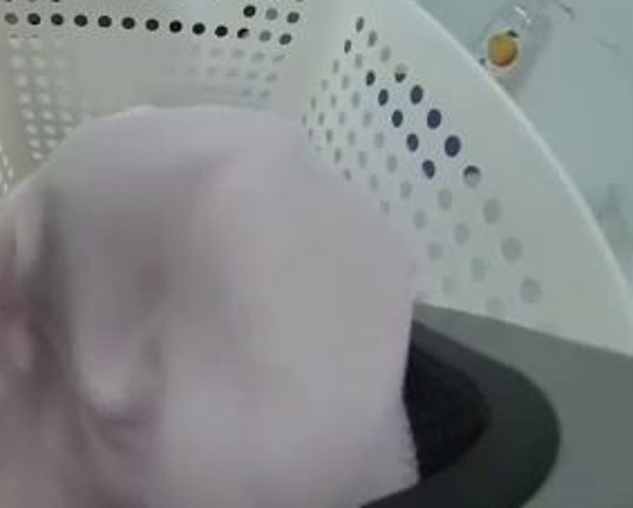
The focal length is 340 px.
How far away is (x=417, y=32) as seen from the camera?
0.510 ft

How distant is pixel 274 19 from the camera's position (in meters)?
0.188

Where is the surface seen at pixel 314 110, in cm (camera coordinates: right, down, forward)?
(0.3, -10.3, 24.4)

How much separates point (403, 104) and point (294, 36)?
3.71 inches

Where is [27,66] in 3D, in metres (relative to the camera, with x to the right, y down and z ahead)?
(-0.179, -0.115, 0.138)

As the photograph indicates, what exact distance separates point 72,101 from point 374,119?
0.670 feet

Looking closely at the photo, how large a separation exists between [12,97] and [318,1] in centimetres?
22.9

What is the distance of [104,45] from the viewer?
0.153 metres

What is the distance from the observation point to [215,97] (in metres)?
0.221

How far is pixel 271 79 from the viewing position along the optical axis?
227 millimetres

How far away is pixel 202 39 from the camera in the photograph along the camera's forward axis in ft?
0.588

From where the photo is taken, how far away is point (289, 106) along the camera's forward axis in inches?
9.89

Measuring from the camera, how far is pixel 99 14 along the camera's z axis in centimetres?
13.5

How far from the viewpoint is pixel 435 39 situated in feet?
0.489

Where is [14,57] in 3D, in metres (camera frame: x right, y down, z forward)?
(-0.183, -0.118, 0.128)
